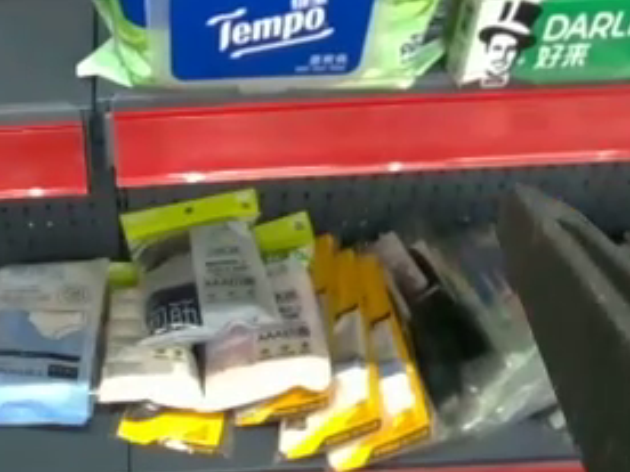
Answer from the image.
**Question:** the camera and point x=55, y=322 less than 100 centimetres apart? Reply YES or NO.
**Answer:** YES.

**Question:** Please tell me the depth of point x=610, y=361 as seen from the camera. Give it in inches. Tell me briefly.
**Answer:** In this image, the depth of point x=610, y=361 is roughly 4.2 inches.

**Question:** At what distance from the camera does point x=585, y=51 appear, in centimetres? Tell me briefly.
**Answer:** The distance from the camera to point x=585, y=51 is 42.6 centimetres.

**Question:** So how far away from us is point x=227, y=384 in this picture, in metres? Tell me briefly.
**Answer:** Measured from the camera, point x=227, y=384 is 0.702 metres away.

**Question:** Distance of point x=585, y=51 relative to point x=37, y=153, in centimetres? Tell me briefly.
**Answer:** The actual distance between point x=37, y=153 and point x=585, y=51 is close to 28.6 centimetres.

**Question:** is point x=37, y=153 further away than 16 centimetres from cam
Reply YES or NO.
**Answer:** YES.

